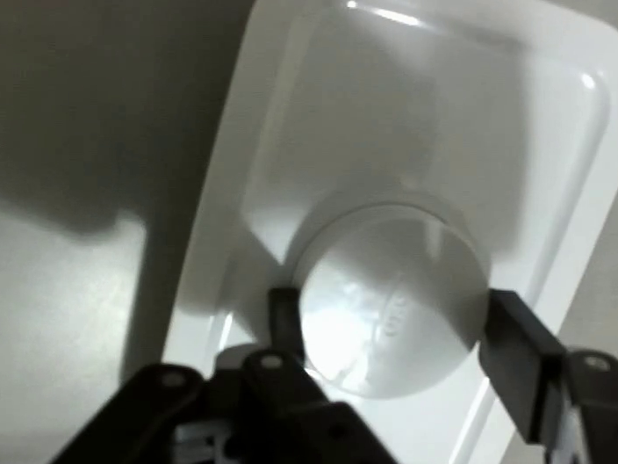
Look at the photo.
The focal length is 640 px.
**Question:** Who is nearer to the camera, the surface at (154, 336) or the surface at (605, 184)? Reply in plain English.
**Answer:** The surface at (605, 184) is closest.

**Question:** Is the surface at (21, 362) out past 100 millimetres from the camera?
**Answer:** Yes.

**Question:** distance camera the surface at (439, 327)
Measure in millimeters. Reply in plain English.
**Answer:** It's 162 millimetres away.

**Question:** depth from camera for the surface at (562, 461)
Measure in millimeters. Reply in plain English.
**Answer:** That's 113 millimetres.

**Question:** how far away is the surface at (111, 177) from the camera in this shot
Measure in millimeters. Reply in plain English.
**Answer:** The camera is 178 millimetres from the surface at (111, 177).

